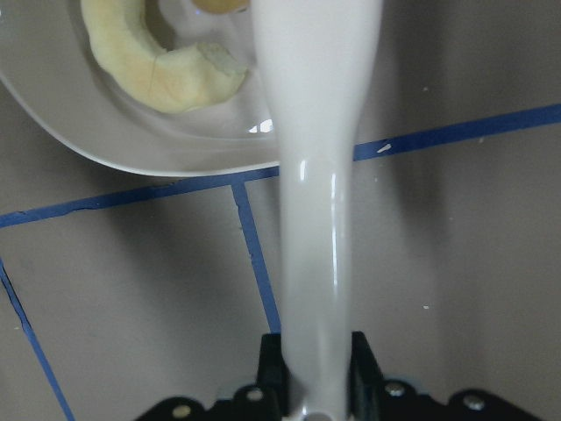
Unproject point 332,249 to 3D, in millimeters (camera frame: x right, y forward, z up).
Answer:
(17, 132, -12)

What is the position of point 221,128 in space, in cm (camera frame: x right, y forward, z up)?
(-3.9, 26.7, 5.5)

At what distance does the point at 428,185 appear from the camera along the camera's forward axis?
0.257 m

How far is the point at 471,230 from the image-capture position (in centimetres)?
26.2

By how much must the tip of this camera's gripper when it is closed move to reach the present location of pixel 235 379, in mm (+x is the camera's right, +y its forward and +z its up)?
(-52, 185, -84)

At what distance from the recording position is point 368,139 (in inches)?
10.02

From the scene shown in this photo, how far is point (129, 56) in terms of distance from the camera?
25.1 cm

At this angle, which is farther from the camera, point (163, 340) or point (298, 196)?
point (163, 340)

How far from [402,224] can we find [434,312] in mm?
71

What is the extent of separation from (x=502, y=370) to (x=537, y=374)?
24 millimetres

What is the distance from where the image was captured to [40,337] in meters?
0.374

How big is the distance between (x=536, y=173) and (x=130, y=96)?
26.0 cm

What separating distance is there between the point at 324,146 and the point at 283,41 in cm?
3.5

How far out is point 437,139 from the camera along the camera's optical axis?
0.809 ft

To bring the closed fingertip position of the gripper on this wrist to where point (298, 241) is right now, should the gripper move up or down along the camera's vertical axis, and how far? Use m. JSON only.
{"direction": "up", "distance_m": 0.048}

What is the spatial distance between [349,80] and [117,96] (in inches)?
7.88

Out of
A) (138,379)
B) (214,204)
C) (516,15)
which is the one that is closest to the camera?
(516,15)

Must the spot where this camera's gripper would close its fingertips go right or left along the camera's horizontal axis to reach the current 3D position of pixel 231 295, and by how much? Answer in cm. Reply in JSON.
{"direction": "left", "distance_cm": 5.1}

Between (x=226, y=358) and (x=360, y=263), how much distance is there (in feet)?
0.470

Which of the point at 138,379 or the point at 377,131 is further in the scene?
the point at 138,379

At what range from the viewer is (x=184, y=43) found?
0.823ft

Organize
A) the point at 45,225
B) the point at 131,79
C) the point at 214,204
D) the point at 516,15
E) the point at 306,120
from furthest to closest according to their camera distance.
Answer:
the point at 45,225 > the point at 214,204 > the point at 131,79 > the point at 516,15 > the point at 306,120

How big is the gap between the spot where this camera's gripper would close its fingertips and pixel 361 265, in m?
0.134

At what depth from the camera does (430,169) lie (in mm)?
254

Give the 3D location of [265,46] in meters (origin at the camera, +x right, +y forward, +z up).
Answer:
(-0.005, 0.129, 0.052)

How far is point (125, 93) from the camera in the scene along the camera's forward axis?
27.0 centimetres

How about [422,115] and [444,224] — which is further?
[444,224]
